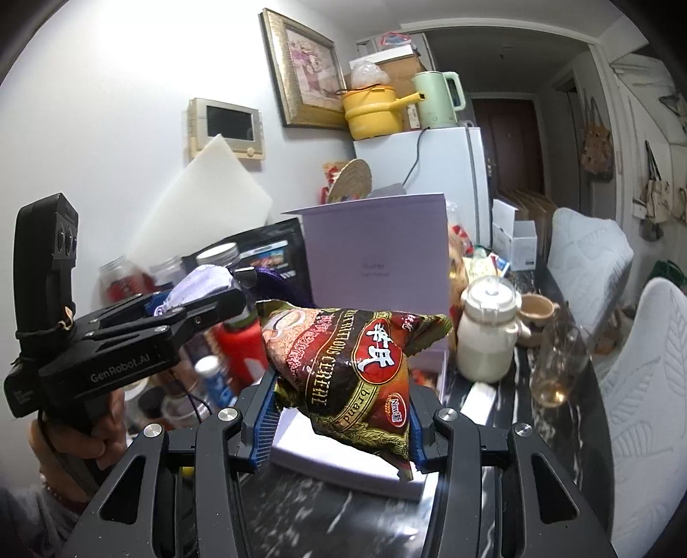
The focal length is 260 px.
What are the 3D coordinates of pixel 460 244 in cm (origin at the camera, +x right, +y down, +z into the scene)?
(16.6, -6.5, 32.6)

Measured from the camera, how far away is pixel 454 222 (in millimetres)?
707

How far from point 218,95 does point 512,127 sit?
12.019 ft

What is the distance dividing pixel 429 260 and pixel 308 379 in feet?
0.99

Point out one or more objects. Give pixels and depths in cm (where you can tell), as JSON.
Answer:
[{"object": "glass", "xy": [558, 365]}, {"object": "mug", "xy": [537, 309], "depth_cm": 39.8}, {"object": "black marble table", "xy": [505, 402], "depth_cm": 31.5}, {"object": "cream lidded pot", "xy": [485, 339], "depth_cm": 31.9}, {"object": "pouch", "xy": [198, 283], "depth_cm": 16.4}]

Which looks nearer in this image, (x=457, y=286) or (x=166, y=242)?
(x=457, y=286)

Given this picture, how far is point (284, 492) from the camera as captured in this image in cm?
26.6

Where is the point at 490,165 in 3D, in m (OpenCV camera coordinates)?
(2.077, -1.726, 2.848)

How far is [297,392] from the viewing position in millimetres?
94

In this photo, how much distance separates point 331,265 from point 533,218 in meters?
0.86

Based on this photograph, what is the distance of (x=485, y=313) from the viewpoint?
1.014 ft

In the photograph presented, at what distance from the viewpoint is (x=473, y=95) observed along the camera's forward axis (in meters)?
2.43

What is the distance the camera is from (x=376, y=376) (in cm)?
8.3

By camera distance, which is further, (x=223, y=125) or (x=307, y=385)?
(x=223, y=125)

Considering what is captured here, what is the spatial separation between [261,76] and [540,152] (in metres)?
3.61

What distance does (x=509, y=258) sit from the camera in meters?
0.66

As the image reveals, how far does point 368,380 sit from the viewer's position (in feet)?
0.27

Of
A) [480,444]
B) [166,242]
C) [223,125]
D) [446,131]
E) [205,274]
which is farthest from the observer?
[446,131]
